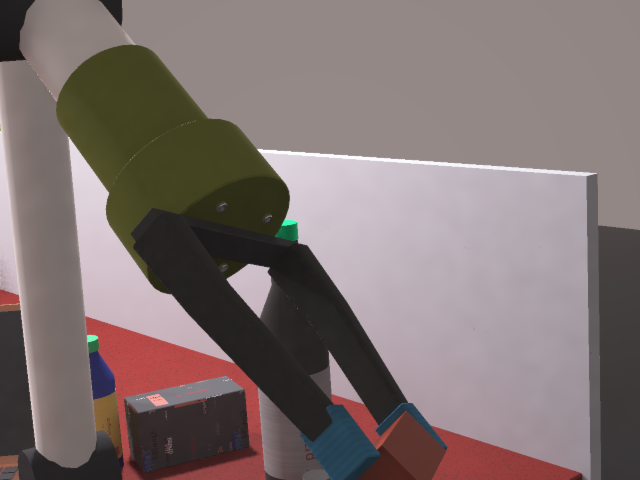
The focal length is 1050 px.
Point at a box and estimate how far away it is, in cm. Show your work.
Pixel: (186, 423)
Endpoints: (128, 436), (246, 411)
Size in pixels = √((246 − 128)² + (436 − 411)²) = 121 px
True size ≈ 14.2 cm
Distance from the camera = focal length × true size / size in pixels = 1050 × 14.2 / 121 = 123.2 cm
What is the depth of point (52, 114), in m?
0.73
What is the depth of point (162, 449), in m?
1.22
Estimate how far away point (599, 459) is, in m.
1.14
